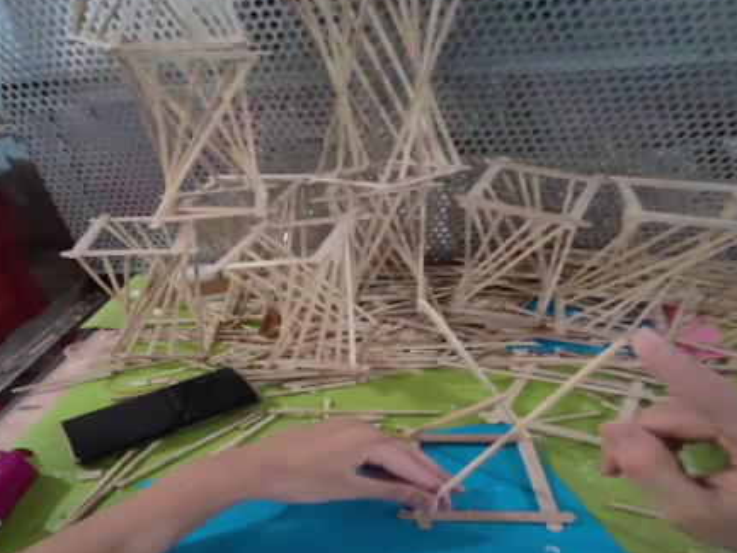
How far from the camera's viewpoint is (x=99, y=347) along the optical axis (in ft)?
1.742

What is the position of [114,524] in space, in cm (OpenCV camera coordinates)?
(-13.8, 17.3, 24.2)

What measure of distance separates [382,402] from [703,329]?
13.47 inches

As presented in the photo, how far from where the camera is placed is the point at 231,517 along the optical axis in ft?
1.030

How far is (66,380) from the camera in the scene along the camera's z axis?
0.494 m

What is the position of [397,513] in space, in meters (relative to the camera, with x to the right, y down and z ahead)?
(0.023, 0.205, 0.320)

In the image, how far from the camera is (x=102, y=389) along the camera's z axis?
1.562 feet

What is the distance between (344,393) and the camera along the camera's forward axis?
1.518 feet

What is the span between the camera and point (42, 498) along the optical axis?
328mm

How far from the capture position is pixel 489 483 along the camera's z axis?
35.3 centimetres

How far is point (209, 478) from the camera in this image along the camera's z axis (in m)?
0.271

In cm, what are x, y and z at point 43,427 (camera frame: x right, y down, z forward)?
(-27.9, 16.3, 40.8)

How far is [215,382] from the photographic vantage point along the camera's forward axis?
2.087 feet
